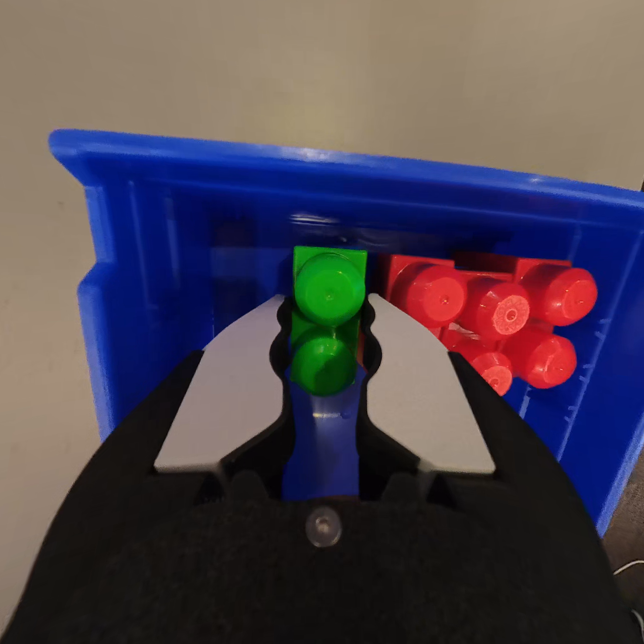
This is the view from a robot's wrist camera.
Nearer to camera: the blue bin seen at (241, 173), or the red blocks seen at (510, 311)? The blue bin.
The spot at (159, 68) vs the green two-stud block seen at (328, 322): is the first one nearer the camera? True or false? False.
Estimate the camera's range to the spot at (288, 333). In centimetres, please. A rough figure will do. 13 centimetres, roughly.
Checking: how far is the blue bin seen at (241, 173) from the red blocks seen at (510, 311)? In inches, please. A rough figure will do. Straight line: 5 inches.
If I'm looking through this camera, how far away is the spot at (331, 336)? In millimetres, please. I'd estimate 127 millimetres.
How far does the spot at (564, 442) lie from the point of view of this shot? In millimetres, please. Maybe 154 millimetres.
